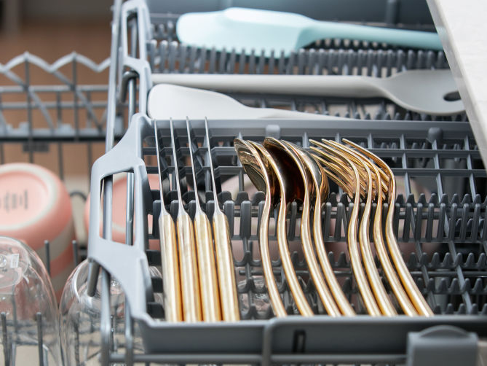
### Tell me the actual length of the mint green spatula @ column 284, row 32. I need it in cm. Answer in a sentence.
The true length of the mint green spatula @ column 284, row 32, not its pixel size, is 27 centimeters.

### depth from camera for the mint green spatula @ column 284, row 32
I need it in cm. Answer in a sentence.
The camera is separated from the mint green spatula @ column 284, row 32 by 122 centimeters.

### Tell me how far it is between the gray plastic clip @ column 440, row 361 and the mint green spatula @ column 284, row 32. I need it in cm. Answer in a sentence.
Measured point to point, the gray plastic clip @ column 440, row 361 and the mint green spatula @ column 284, row 32 are 52 centimeters apart.

